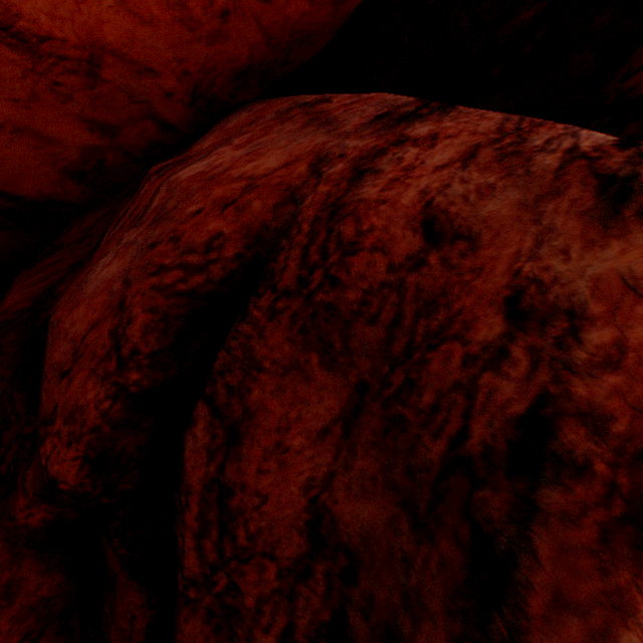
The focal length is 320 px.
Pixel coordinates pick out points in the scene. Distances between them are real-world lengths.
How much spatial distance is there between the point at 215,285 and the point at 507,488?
1.92 meters

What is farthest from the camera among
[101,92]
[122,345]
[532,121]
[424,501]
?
[101,92]

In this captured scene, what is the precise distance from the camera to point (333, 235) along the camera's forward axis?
5.95ft

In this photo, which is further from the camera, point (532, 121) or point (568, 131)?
point (532, 121)

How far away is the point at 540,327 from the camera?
1440 mm

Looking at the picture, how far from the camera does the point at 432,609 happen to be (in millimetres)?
1245

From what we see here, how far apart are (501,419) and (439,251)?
3.06ft

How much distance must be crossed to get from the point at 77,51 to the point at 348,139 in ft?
9.46

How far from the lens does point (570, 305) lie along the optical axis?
1.42 meters

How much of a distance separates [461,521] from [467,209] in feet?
5.25

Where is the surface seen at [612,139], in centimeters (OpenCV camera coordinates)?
(184, -115, 204)

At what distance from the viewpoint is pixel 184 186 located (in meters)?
2.61

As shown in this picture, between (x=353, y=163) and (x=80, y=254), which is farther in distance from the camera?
(x=80, y=254)

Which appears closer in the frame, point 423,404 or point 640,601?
point 640,601

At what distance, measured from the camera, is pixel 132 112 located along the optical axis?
3746 mm

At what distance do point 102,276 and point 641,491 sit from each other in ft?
10.3

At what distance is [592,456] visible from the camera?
1.14m

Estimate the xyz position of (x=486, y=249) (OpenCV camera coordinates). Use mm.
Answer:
(893, -388, 1736)

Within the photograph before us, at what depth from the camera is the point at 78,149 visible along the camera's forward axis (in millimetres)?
3814

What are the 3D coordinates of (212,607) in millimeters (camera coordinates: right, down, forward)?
(-644, 1689, 1899)

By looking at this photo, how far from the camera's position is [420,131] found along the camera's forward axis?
8.29 feet

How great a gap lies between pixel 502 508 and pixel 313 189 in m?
2.07

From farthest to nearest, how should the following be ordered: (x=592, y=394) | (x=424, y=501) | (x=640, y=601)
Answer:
(x=424, y=501)
(x=592, y=394)
(x=640, y=601)
